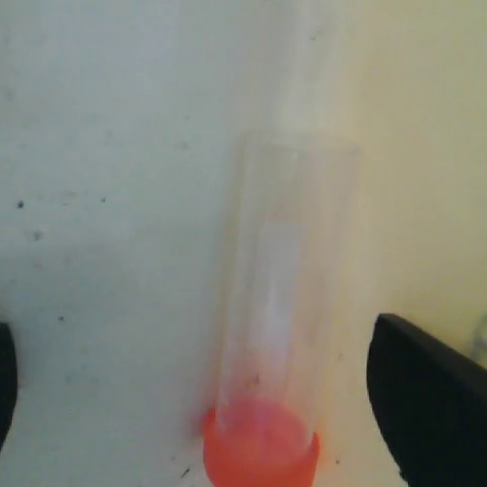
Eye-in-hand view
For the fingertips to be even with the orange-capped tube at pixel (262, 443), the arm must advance 1.6 centimeters.
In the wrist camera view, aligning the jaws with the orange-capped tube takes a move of 2.1 centimeters right and 4.2 centimeters down.
